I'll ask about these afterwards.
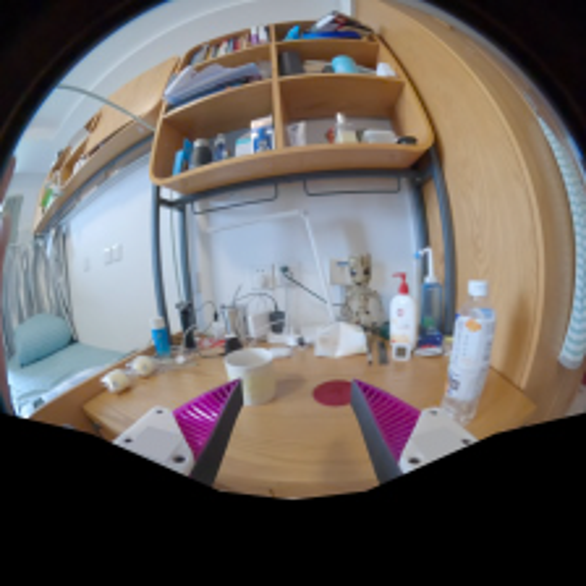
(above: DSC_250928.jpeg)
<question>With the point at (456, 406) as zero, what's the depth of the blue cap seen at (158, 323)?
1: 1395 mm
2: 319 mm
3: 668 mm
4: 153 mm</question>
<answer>2</answer>
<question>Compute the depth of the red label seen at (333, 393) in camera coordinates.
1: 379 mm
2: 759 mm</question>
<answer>1</answer>
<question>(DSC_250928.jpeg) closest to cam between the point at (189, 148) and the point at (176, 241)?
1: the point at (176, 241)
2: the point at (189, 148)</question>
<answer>2</answer>
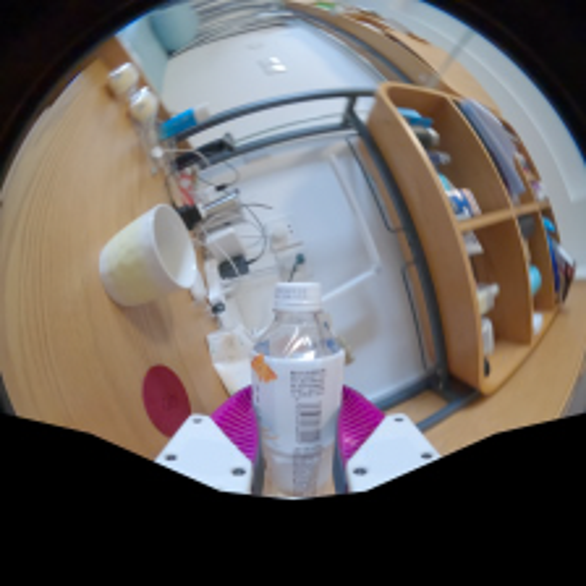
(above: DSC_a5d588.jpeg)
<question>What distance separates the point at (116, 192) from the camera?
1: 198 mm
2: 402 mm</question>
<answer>1</answer>
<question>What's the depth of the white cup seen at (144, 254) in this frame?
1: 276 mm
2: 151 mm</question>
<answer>2</answer>
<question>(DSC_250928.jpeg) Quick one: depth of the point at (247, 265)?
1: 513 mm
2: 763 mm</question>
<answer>2</answer>
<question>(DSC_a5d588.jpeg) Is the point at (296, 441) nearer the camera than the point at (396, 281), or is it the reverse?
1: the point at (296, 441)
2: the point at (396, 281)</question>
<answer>1</answer>
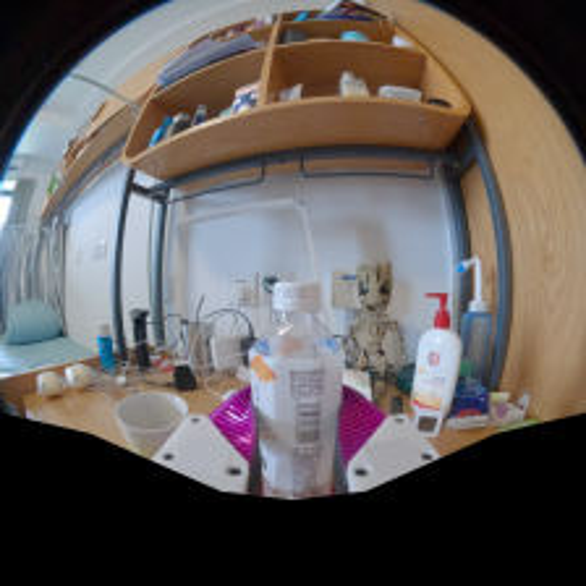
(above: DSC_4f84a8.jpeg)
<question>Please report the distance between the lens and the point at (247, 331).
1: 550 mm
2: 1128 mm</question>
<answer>1</answer>
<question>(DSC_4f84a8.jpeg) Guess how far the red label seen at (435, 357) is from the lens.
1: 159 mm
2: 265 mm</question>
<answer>2</answer>
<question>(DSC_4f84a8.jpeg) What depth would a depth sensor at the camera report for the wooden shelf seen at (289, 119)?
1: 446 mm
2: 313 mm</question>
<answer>2</answer>
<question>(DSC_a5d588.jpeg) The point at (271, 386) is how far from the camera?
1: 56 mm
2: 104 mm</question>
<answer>2</answer>
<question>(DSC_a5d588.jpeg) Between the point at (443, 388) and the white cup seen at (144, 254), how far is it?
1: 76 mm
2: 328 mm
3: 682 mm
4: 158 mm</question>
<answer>3</answer>
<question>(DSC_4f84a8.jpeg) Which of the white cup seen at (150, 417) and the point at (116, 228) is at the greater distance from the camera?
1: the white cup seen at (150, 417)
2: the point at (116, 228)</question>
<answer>2</answer>
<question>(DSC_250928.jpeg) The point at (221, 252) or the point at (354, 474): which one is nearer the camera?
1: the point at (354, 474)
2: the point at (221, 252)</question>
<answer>1</answer>
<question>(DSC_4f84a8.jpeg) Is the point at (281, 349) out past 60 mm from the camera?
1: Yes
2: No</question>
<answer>1</answer>
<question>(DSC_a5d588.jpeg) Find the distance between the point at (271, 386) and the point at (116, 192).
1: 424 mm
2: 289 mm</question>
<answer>2</answer>
